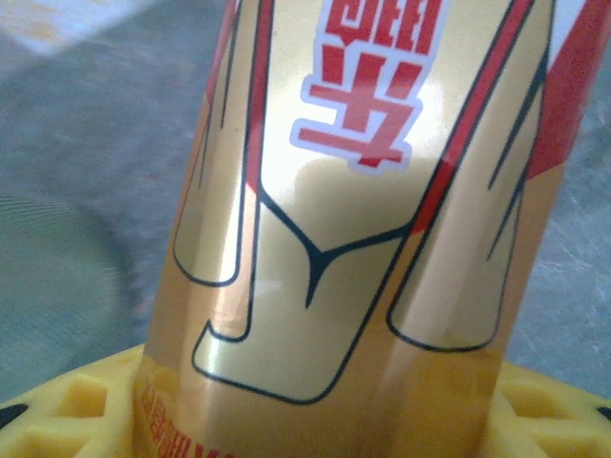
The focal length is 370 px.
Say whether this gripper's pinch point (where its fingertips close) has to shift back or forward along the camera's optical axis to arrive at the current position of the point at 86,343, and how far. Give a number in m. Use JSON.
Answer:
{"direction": "forward", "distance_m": 0.130}

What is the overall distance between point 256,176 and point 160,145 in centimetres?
25.9

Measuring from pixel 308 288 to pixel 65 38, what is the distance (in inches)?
16.53

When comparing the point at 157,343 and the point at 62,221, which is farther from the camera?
the point at 62,221

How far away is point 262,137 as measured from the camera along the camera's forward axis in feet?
0.20

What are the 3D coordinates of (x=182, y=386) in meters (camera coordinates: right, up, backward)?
(-0.021, -0.026, -0.061)

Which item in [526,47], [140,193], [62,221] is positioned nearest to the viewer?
[526,47]

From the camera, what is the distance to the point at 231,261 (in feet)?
0.20

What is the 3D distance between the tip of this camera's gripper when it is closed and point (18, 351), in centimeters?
17.7

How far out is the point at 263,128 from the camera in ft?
0.20

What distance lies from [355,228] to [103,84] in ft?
1.16

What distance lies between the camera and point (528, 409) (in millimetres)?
70

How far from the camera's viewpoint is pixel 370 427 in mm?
63

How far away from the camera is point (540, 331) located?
0.18 meters

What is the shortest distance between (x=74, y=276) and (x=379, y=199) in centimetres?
22.0

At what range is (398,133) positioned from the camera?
62 millimetres

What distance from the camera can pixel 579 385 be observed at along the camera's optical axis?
0.17 metres

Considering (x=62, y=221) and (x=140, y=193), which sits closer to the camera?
(x=62, y=221)

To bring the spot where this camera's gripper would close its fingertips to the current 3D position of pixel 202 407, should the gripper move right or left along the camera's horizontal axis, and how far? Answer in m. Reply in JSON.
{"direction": "left", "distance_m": 0.017}

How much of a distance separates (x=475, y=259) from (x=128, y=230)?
27.8 cm

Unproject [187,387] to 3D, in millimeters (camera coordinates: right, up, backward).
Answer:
(-20, -26, -60)

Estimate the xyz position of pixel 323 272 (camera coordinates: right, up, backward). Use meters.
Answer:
(0.002, -0.008, -0.063)

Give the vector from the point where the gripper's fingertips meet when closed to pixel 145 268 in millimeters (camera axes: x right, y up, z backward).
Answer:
(-120, 4, -177)

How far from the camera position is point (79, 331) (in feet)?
0.72

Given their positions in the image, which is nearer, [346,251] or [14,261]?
[346,251]

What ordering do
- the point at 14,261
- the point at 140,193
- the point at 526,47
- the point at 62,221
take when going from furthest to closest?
1. the point at 140,193
2. the point at 62,221
3. the point at 14,261
4. the point at 526,47
